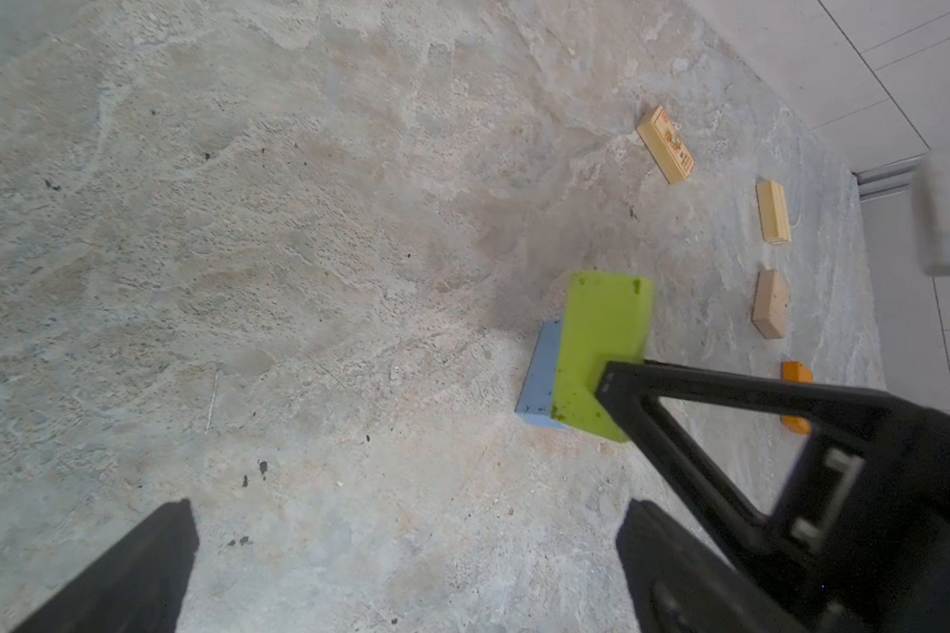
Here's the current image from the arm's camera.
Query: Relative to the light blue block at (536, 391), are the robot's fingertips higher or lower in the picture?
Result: The robot's fingertips are lower in the picture.
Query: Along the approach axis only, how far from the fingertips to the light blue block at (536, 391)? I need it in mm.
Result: Estimated 145 mm.
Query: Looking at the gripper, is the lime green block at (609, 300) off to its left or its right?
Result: Going by the photo, right.
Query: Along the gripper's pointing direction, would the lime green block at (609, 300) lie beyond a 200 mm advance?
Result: no
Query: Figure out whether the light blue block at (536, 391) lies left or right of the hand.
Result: Right, no doubt.
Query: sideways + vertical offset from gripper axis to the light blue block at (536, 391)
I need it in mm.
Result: It's 78 mm to the right and 95 mm down.
